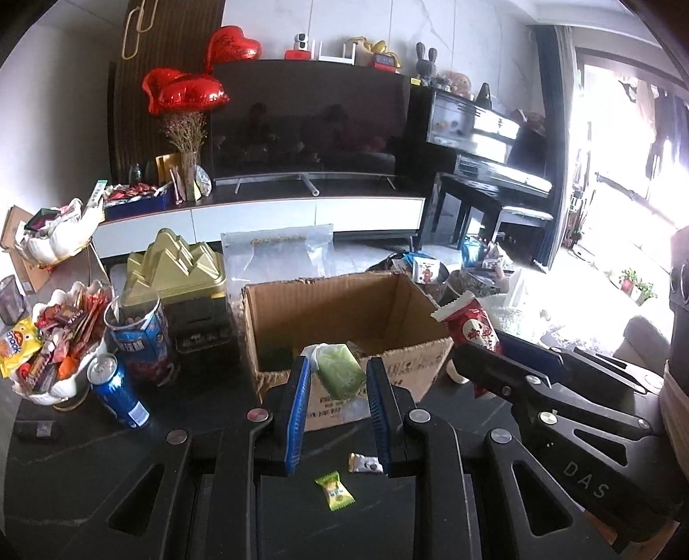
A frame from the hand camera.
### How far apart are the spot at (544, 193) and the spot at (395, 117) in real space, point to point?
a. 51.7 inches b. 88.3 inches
a

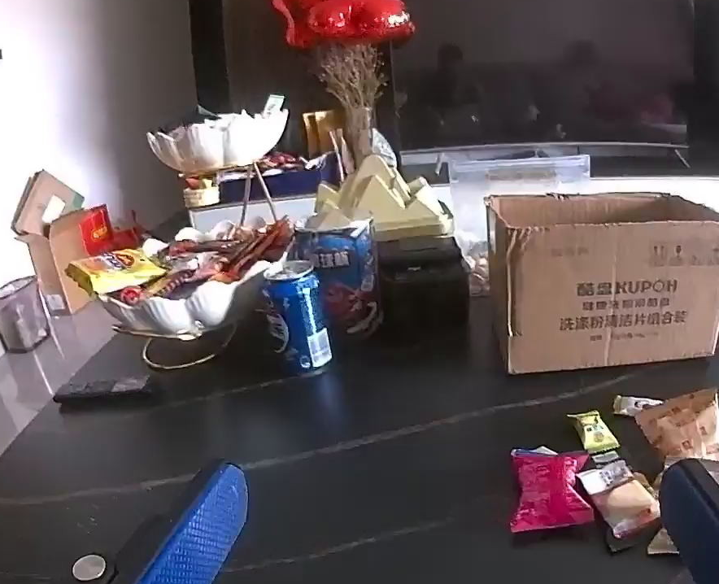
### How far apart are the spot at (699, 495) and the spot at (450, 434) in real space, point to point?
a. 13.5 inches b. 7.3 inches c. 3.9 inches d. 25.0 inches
a

